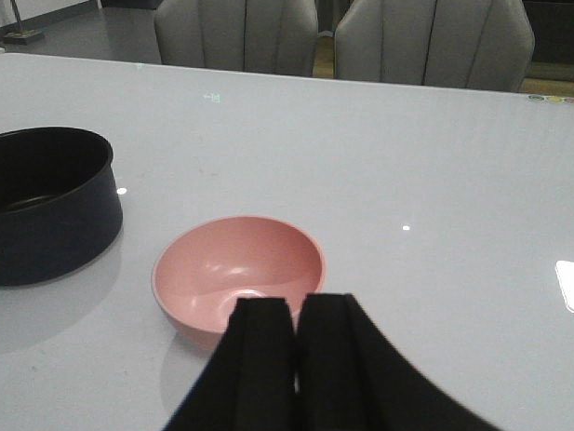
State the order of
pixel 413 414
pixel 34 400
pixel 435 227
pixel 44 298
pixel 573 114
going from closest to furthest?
pixel 413 414
pixel 34 400
pixel 44 298
pixel 435 227
pixel 573 114

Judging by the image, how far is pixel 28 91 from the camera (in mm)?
824

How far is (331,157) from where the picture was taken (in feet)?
2.041

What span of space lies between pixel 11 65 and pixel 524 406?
3.465ft

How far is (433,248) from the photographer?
1.529 feet

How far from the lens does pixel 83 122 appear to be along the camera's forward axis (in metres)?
0.718

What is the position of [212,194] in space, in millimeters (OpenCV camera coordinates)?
(-89, -26, 548)

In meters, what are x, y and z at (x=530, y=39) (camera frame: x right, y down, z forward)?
(0.543, -0.392, 1.024)

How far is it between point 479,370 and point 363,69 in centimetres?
97.9

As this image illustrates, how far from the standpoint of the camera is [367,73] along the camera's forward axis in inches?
47.26

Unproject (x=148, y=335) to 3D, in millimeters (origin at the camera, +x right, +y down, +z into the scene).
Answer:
(-112, 97, 375)

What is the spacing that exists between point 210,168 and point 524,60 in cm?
82.1

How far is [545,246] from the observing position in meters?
0.469

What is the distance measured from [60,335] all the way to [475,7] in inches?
44.70

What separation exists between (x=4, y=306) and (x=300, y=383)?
0.408m

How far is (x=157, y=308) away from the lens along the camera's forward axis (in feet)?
1.308

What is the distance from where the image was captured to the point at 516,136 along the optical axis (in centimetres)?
67.0

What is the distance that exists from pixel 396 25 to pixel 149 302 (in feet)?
3.382

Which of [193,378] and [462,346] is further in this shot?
[462,346]

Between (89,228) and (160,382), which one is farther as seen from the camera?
(89,228)

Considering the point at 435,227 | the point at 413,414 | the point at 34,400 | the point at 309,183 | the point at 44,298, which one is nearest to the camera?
the point at 413,414

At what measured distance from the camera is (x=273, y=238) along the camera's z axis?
411 millimetres

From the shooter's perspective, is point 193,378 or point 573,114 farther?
point 573,114
